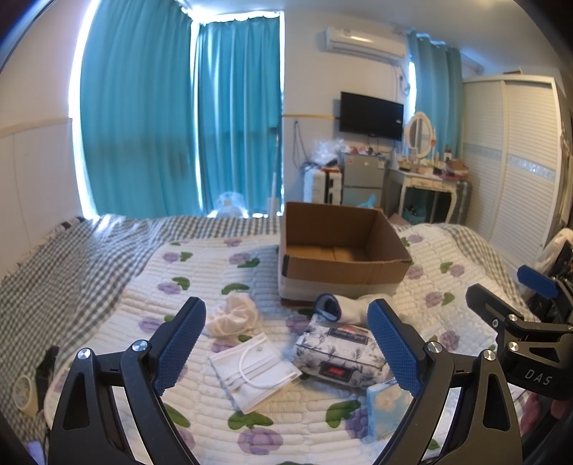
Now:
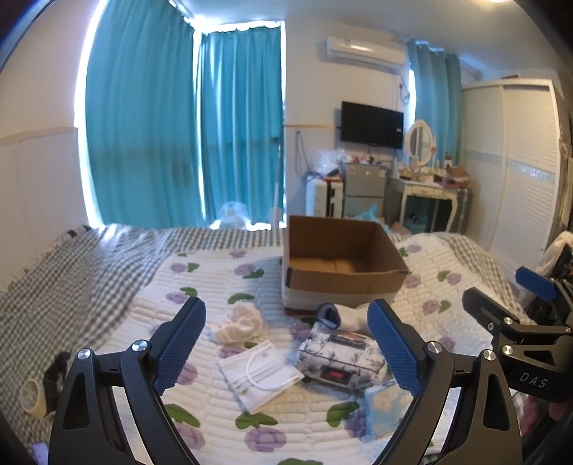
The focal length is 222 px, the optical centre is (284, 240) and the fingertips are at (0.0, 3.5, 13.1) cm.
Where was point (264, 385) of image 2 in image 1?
[258, 382]
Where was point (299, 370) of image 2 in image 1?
[296, 366]
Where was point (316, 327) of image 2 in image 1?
[314, 319]
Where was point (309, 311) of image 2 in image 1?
[307, 302]
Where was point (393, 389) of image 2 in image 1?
[396, 387]
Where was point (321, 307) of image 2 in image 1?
[320, 298]
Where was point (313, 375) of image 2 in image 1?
[311, 371]
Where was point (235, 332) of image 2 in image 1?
[227, 324]
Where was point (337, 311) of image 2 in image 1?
[337, 302]
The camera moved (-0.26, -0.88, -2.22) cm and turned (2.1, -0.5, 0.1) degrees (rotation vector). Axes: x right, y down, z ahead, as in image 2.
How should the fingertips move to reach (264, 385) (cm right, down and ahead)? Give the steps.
Same point in image 1: (258, 382)
Lens distortion: too large to triangulate
Estimated depth: about 23.0 cm
Right of the camera: about -2.5 cm
Down from the camera: about 17.7 cm
Offset = (right, down, depth) - fingertips = (-2.5, 17.7, 23.0) - (0.0, 3.5, 13.1) = (-2.5, 14.2, 9.9) cm
Between the fingers? no
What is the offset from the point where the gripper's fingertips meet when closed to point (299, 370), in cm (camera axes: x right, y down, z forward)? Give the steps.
Same point in image 1: (296, 366)
Lens distortion: too large to triangulate
Estimated depth: about 25.1 cm
Right of the camera: about 2.0 cm
Down from the camera: about 16.8 cm
Offset = (right, down, depth) - fingertips = (2.0, 16.8, 25.1) - (0.0, 3.5, 13.1) = (2.0, 13.3, 12.0) cm
Between the fingers? no
